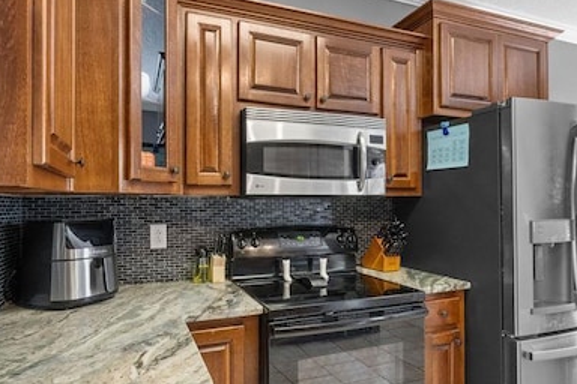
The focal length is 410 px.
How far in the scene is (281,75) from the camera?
2060 millimetres

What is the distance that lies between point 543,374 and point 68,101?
222 cm

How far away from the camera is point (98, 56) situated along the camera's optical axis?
4.51 feet

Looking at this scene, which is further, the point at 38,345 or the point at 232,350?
the point at 232,350

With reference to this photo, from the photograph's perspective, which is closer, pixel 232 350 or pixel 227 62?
pixel 232 350

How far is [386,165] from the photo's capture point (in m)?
2.31

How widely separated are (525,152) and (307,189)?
103 centimetres

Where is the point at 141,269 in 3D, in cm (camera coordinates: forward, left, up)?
(210, 75, -40)

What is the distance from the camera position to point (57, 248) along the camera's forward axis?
1618 mm

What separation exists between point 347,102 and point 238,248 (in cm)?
98

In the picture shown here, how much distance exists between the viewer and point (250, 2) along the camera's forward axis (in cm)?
198

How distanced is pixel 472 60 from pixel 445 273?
125 centimetres

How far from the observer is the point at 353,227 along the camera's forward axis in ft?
8.42

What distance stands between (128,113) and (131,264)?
36.5 inches

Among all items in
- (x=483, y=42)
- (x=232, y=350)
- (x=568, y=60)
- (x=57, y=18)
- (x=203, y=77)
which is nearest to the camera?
(x=57, y=18)

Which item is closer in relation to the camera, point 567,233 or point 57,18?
point 57,18

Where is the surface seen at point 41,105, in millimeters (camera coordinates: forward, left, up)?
(884, 527, 183)

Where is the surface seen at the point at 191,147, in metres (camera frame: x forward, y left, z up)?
(1.88, 0.44, 0.20)

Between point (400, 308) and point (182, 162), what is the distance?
1.18 meters

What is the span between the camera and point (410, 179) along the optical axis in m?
2.37

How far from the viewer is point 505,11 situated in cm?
310

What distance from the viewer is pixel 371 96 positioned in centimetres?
227

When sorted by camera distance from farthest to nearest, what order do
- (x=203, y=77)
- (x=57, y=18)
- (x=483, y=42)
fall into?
(x=483, y=42), (x=203, y=77), (x=57, y=18)
